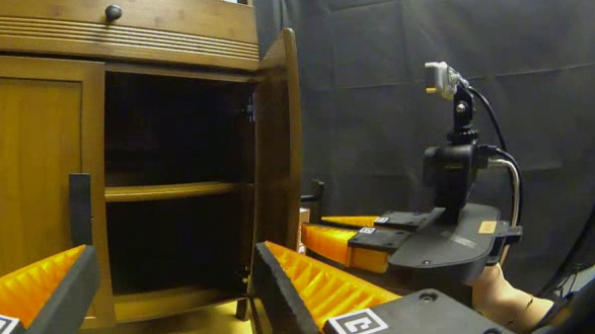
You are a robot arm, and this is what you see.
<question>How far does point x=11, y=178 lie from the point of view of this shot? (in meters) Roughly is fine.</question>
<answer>0.31</answer>
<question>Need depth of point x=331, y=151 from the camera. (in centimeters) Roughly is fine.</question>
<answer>142</answer>
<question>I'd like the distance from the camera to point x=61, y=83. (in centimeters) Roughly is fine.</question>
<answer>34</answer>
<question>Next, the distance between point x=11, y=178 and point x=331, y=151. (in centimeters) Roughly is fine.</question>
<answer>123</answer>
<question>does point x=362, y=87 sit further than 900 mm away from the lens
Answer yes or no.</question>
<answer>yes</answer>
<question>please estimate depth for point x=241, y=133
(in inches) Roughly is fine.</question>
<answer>24</answer>
